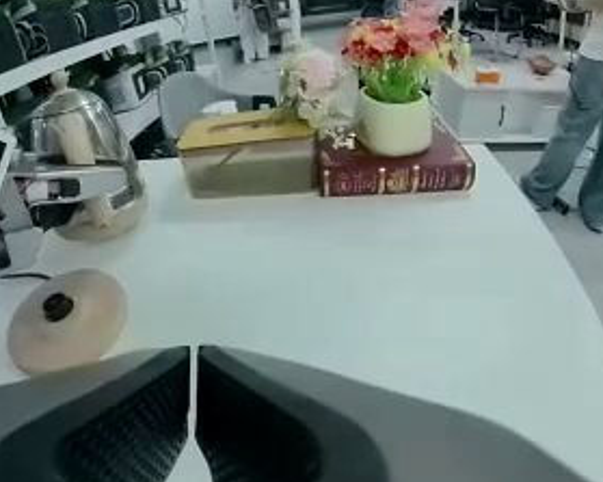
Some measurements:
front-most of pixel (258, 329), pixel (5, 204): Pixel (5, 204).
distance from the round tan base disc @ (68, 320) to pixel (247, 258): 9.1 inches.
pixel (29, 327) z-depth: 11.4 inches.
range to the round tan base disc @ (68, 320): 12.0 inches.
distance from pixel (286, 5) to pixel (500, 130): 168.9 inches.
closest to lens, pixel (500, 130) or pixel (420, 370): Pixel (420, 370).
pixel (5, 204) ↔ pixel (258, 329) distance: 10.7 inches.
